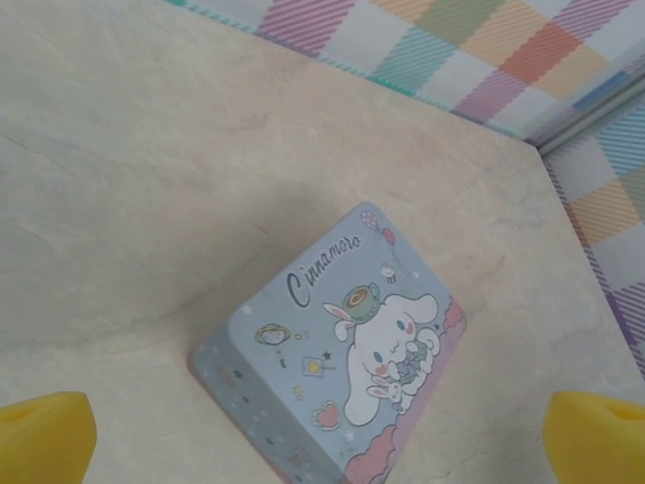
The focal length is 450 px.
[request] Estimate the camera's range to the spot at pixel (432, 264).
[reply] About 49.2 centimeters.
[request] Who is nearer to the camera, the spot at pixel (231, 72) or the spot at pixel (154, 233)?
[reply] The spot at pixel (154, 233).
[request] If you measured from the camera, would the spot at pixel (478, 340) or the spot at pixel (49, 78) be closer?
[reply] The spot at pixel (49, 78).
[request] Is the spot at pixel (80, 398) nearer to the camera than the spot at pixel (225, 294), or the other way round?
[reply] The spot at pixel (80, 398).
